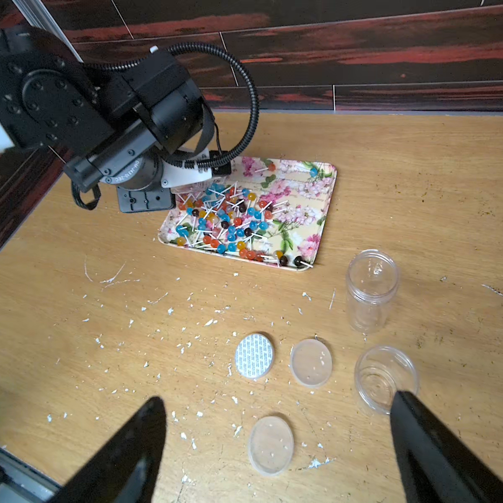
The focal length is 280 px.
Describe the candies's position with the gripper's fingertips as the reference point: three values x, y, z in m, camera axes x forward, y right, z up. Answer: (0.415, -0.085, 0.096)
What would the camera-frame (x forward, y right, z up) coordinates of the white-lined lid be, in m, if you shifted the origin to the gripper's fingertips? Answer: (0.289, -0.026, -0.083)
